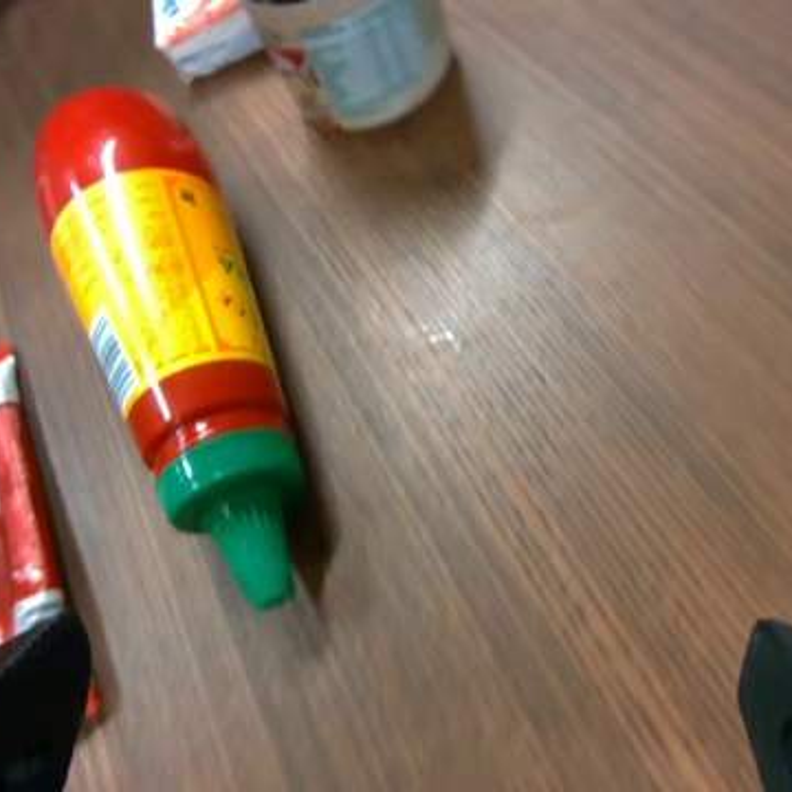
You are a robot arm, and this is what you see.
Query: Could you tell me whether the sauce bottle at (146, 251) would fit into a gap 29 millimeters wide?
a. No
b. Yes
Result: a. No
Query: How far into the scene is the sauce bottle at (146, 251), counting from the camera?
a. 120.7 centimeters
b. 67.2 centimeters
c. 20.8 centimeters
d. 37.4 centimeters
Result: c. 20.8 centimeters
